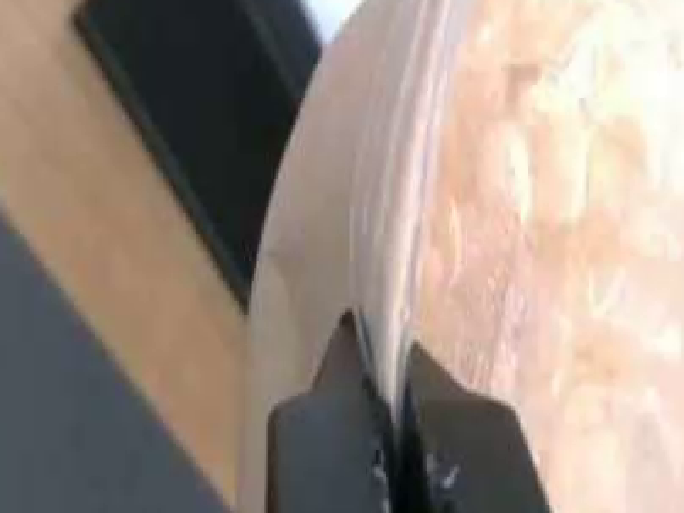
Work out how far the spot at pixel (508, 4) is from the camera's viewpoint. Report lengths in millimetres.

It's about 187 millimetres away.

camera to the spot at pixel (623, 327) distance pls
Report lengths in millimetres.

I'd estimate 202 millimetres.

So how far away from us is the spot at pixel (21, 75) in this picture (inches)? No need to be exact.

That's 15 inches.

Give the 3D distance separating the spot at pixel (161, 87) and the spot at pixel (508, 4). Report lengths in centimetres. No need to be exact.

Straight line: 26 centimetres.

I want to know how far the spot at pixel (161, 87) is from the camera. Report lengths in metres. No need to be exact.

Maybe 0.41 metres.

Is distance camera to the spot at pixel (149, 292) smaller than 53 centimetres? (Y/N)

Y

